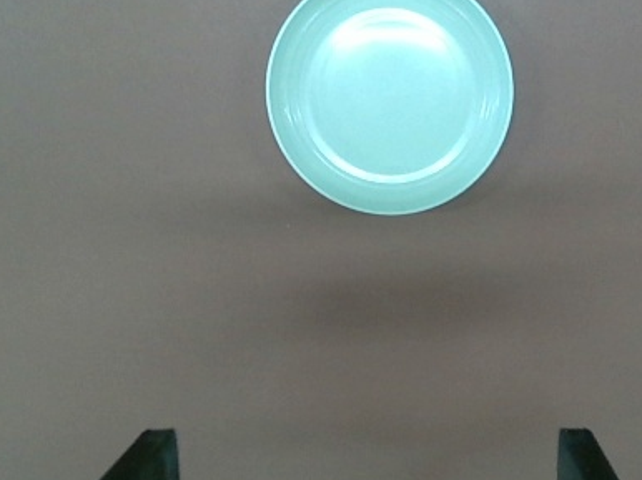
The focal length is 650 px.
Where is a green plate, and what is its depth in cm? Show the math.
Pixel: (390, 80)
Edges: (301, 2), (477, 177)
Size in the image = √((477 − 301)² + (177 − 2)²) = 248 px
True size ≈ 19.7 cm
Depth = focal length × true size ÷ size in the image = 650 × 19.7 ÷ 248 = 51.6 cm
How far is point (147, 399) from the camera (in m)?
0.591
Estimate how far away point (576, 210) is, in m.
0.561
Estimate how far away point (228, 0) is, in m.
0.520
